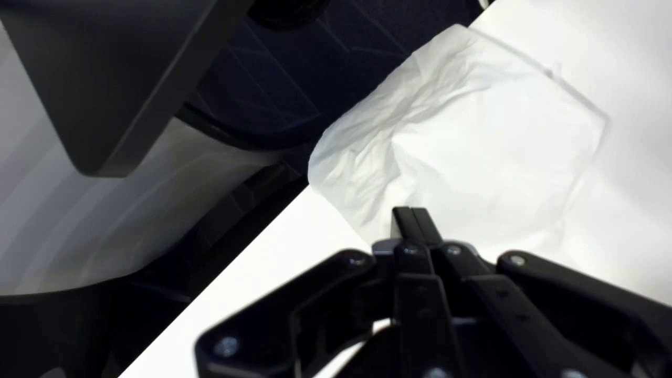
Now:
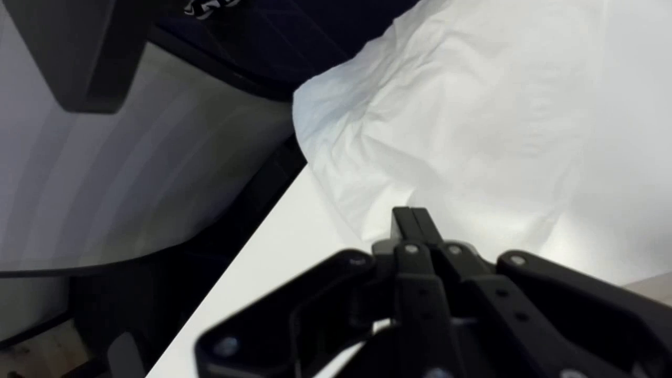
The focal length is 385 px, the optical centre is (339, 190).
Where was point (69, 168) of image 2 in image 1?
[27, 196]
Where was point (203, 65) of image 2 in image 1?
[183, 116]
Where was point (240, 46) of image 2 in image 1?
[205, 79]
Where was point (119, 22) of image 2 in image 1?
[150, 116]
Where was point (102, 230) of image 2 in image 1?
[47, 258]
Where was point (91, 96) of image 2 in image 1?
[110, 165]
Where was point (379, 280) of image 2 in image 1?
on the gripper
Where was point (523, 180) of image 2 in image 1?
hidden
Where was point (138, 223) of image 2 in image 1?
[86, 253]
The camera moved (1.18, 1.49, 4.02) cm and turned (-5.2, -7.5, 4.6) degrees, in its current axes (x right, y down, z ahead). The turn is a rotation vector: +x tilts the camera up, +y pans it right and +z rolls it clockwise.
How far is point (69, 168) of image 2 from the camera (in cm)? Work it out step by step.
In image 1: (27, 196)
Lens distortion: small
With the camera's turn undone = (27, 196) rotated by (5.2, 7.5, -4.6) degrees = (103, 183)
Shift in x = 103 - 69 = 34 px
Pixels from centre = 103 - 339 = -236 px
Depth = (focal length × move right - pixels from centre × move ahead) / shift = (385 × 1.18 - (-236) × 4.02) / 34 = (454.3 - (-948.72)) / 34 = 1403.02 / 34 = 41.3 cm
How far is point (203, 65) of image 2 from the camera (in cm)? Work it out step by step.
In image 1: (183, 116)
Lens distortion: small
With the camera's turn undone = (183, 116) rotated by (5.2, 7.5, -4.6) degrees = (230, 94)
Shift in y = 94 - 65 = 29 px
Pixels from centre = 94 - 190 = -96 px
Depth = (focal length × move down - pixels from centre × move ahead) / shift = (385 × 1.49 - (-96) × 4.02) / 29 = (573.65 - (-385.92)) / 29 = 959.57 / 29 = 33.1 cm
